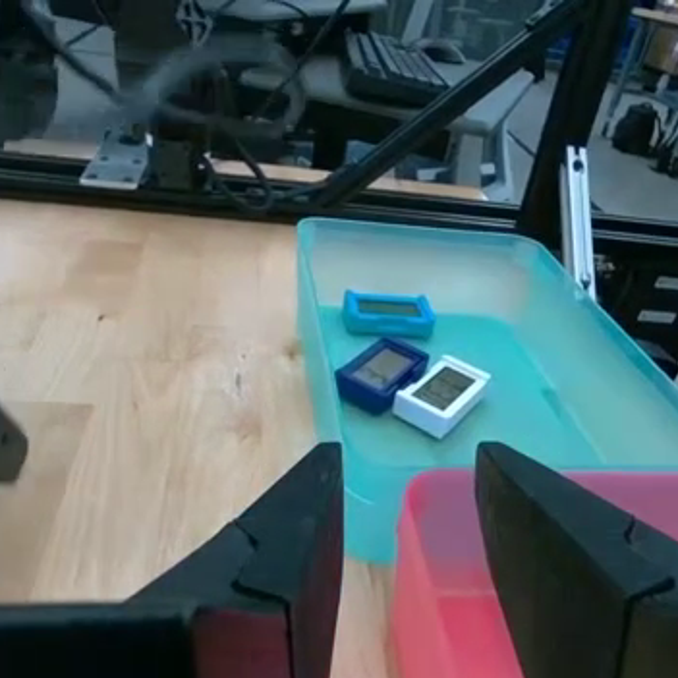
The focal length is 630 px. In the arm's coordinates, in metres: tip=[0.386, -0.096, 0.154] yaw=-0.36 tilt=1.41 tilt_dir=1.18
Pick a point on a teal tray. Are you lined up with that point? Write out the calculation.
Teal tray: pixel (582, 406)
Going straight down, the gripper lands: below the image
Error right in the image ≈ 0.159 m
Error up in the image ≈ 0.242 m
Image right, in the arm's axes = (cos(yaw), sin(yaw)) = (cos(-0.36), sin(-0.36)) = (0.936, -0.352)
Image up, in the arm's axes = (-sin(yaw), cos(yaw)) = (0.352, 0.936)
Move = error right × image right + error up × image up = 0.159 × (0.936, -0.352) + 0.242 × (0.352, 0.936) = (0.234, 0.171) m
New position = tip + move = (0.386, -0.096) + (0.234, 0.171) = (0.620, 0.075) m
Distance to move = √(0.234² + 0.171²) = 0.290 m
Lined up (within 0.02 m)? 0.290 ≥ 0.02, so no
